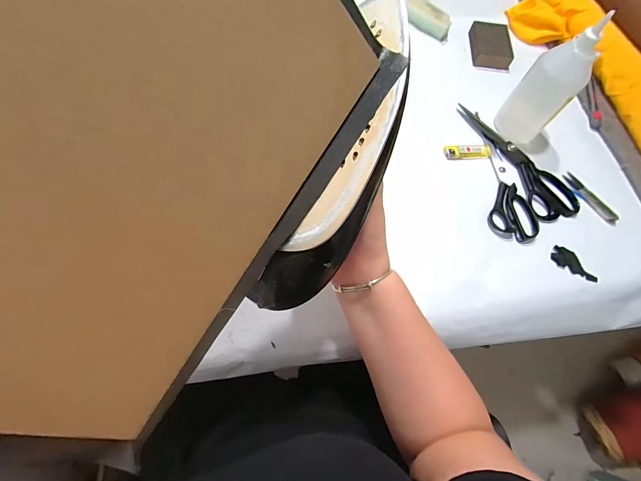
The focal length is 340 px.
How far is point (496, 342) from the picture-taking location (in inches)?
18.56

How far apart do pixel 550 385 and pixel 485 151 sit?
1021 millimetres

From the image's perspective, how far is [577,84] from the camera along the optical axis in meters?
0.48

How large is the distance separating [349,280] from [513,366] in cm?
118.3

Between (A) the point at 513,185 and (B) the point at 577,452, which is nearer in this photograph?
(A) the point at 513,185

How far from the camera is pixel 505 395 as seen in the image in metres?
1.21

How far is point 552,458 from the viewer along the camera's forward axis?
1100mm

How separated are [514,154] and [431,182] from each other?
13.7cm

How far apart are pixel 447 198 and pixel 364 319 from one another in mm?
312

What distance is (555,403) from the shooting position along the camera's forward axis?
1141 millimetres

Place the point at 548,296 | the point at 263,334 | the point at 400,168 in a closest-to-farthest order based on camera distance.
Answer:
the point at 263,334 → the point at 548,296 → the point at 400,168

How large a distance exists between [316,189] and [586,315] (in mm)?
489

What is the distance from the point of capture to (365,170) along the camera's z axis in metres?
0.22

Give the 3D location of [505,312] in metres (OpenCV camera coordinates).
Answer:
(0.264, 0.103, 0.480)

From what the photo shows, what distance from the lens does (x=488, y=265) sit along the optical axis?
0.49 metres

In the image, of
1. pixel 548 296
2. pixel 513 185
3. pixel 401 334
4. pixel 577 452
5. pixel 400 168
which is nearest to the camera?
pixel 401 334

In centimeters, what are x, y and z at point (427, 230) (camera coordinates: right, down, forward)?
(17.5, -1.6, 54.8)

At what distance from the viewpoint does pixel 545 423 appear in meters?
1.15

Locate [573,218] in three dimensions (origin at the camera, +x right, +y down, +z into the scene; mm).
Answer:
(401, -35, 533)

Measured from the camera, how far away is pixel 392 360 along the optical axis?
13.77 inches

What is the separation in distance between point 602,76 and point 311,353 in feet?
2.42

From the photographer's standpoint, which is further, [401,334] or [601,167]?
[601,167]

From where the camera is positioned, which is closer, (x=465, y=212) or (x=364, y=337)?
(x=364, y=337)
